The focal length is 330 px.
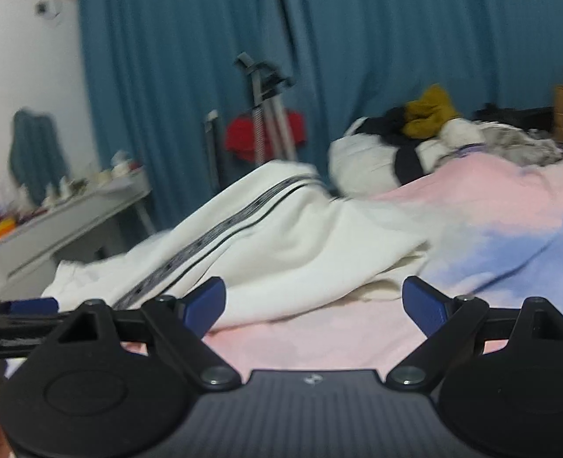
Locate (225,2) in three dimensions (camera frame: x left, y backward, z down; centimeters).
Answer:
(33.3, -143.9, -119.6)

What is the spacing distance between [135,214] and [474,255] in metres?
2.077

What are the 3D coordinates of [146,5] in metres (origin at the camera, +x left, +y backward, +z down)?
(0.861, -1.521, -1.317)

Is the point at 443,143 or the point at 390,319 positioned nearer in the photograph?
the point at 390,319

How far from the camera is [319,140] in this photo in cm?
161.7

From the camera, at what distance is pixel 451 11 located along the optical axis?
48.02 inches

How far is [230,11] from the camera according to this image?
145.9 centimetres

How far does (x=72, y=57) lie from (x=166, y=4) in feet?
2.656

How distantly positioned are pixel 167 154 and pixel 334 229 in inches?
66.80

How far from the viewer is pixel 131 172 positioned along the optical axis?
1859 millimetres

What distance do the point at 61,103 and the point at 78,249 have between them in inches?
36.88

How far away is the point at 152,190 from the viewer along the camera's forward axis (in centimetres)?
199.4

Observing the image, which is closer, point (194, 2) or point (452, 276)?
point (452, 276)

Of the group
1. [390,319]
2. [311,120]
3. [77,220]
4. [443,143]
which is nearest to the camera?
[390,319]

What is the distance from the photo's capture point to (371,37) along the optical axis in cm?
136.3

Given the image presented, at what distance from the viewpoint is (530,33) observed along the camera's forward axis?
114.2 centimetres

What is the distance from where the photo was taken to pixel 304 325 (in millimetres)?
339

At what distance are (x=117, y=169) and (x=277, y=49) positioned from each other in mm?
1175

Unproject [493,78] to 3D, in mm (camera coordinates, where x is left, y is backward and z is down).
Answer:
(-1089, -1316, -780)

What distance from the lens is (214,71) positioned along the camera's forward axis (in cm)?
161.5

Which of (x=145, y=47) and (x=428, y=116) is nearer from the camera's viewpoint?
(x=428, y=116)

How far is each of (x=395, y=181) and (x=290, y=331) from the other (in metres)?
0.864

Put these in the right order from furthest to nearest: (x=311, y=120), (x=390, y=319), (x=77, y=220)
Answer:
(x=311, y=120) > (x=77, y=220) > (x=390, y=319)
